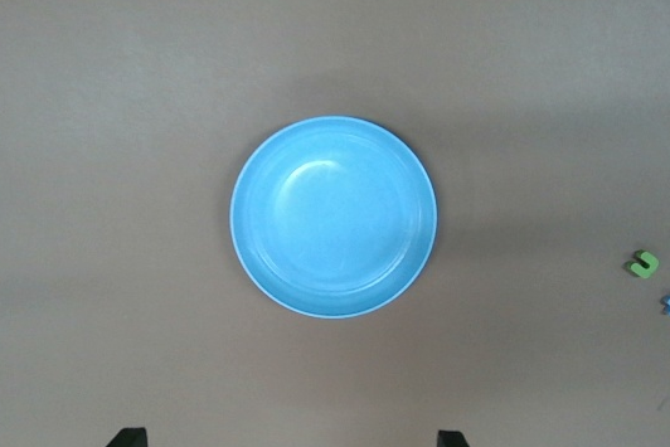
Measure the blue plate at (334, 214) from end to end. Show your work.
True size ≈ 19.9 cm
Edge pixels: (231, 216), (436, 216)
Size in pixels = 436 - 231 = 205 px
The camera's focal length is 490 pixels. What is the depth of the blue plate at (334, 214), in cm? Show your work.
Depth = focal length × true size / size in pixels = 490 × 19.9 / 205 = 47.6 cm
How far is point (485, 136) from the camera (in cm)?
47.0
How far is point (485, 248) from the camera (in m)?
0.505
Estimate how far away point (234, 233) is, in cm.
48.1
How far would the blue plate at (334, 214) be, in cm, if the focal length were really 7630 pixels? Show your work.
Depth = focal length × true size / size in pixels = 7630 × 19.9 / 205 = 740.7 cm
